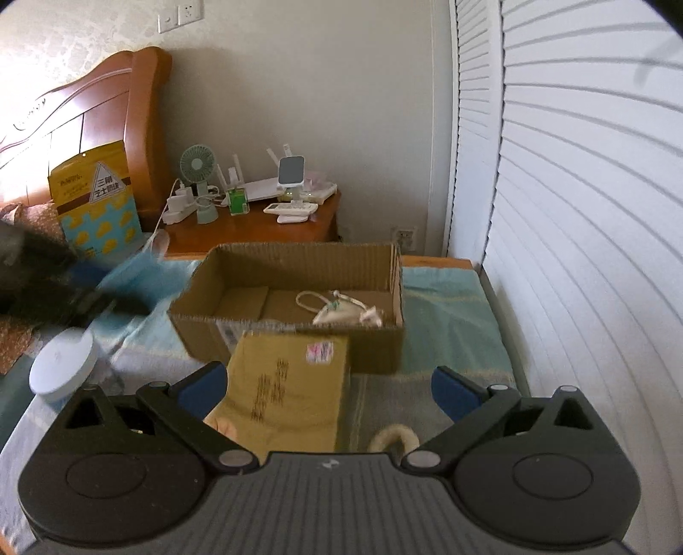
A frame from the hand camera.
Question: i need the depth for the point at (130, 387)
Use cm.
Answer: ~29.5 centimeters

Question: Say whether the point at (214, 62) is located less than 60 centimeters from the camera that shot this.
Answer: No

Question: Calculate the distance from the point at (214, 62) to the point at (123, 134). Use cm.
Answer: ~36.4 centimeters

